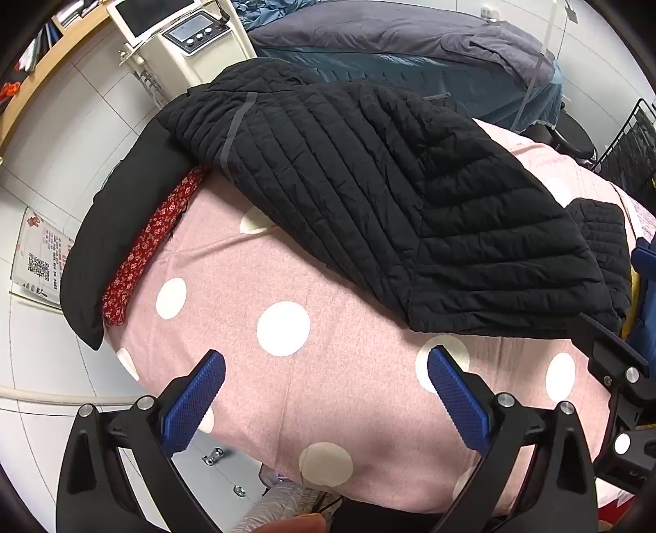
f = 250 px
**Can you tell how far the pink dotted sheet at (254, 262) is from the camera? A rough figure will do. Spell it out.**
Five hundred one millimetres

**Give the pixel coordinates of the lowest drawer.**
Not in the image

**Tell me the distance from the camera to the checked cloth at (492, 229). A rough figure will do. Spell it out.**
Checked cloth not found

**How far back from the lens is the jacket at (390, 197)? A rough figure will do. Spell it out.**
Three hundred eighteen millimetres

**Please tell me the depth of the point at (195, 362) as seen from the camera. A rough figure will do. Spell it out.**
Four hundred forty-eight millimetres

